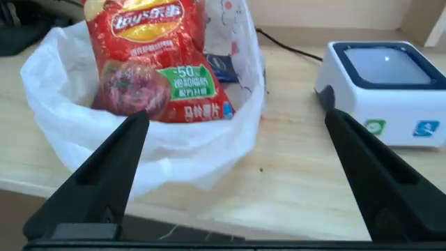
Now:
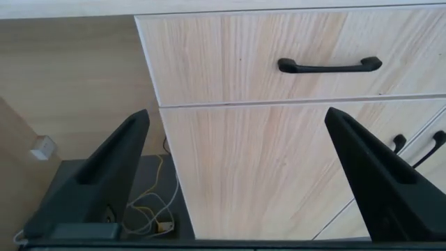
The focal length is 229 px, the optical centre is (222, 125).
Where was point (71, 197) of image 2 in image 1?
on the gripper
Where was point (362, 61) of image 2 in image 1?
out of view
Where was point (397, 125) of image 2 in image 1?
out of view
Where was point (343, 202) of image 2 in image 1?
out of view
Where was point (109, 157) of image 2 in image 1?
on the gripper
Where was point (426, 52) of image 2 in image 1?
out of view
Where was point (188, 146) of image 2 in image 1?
out of view
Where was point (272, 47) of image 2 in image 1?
out of view
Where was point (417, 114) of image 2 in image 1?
out of view
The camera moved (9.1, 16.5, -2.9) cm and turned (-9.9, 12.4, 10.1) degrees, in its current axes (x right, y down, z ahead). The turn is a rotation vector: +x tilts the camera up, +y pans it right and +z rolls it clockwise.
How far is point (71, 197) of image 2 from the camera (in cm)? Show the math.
Same point in image 1: it moves with the camera, so can't triangulate
Depth by eye ≈ 6.7 cm
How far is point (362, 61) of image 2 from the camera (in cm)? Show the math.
Same point in image 1: out of view, so can't triangulate
Depth by eye ≈ 31.4 cm
